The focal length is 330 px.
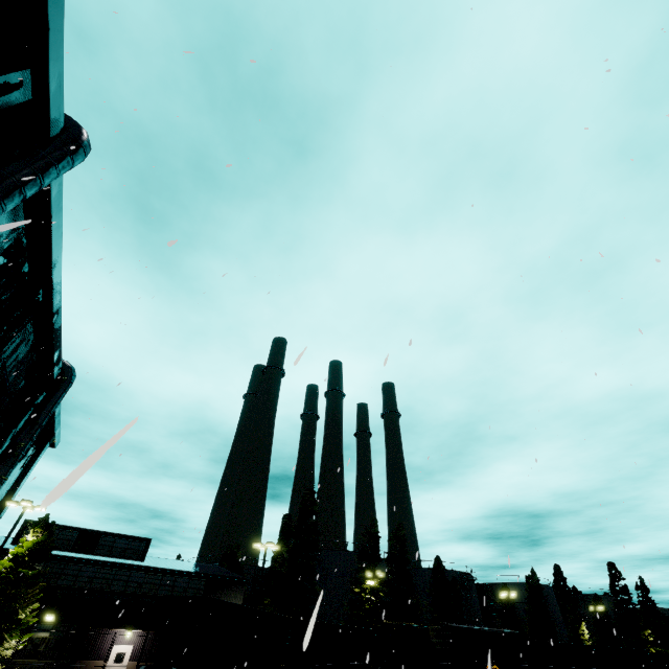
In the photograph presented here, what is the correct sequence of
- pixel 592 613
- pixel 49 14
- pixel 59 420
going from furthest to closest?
pixel 592 613, pixel 59 420, pixel 49 14

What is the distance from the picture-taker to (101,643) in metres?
27.5

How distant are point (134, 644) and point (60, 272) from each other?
32.0 metres

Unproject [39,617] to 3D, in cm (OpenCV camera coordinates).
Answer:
(-2240, 2145, 2538)

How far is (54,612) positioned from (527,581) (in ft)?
226

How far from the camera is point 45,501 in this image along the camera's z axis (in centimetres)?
66

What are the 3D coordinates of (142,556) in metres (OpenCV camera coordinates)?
(-18.80, 21.77, 32.78)

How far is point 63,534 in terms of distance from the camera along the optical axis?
3091cm

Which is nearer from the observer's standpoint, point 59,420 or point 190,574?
point 59,420

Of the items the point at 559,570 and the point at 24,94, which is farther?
the point at 559,570

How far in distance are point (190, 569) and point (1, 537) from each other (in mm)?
19052

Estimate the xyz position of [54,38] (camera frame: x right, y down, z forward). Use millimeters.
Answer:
(-8229, -8721, 9844)

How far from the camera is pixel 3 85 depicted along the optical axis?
371 inches

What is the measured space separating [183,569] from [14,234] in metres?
32.7

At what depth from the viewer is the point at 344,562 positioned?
47062 millimetres

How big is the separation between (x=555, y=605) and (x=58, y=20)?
96452 millimetres

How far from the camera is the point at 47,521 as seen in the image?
84.4 ft

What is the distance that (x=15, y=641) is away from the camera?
24.2 m

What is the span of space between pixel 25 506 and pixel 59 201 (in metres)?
24.7

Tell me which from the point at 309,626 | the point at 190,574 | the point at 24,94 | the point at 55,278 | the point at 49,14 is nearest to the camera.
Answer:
the point at 309,626

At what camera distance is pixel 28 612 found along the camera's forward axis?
911 inches

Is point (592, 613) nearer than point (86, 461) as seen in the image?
No

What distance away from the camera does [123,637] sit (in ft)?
93.1
